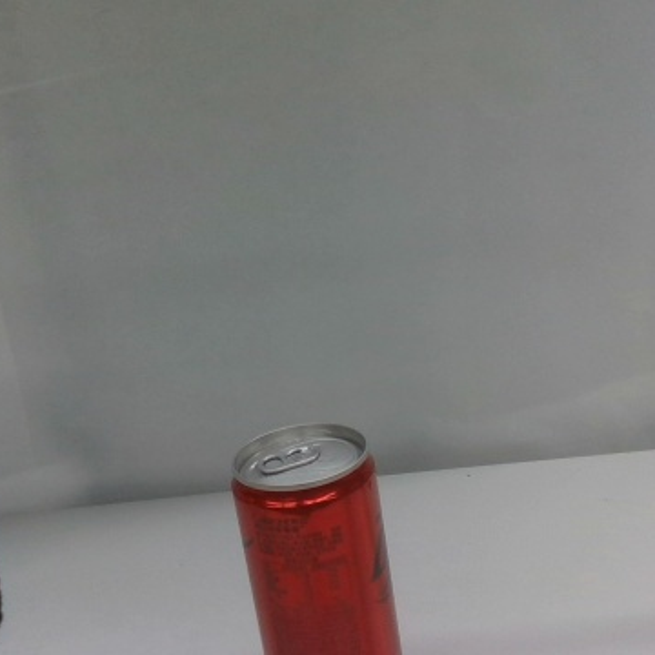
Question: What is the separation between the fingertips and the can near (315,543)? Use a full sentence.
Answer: Measured at the fingertips, my distance to the can near (315,543) is 0.177 m.

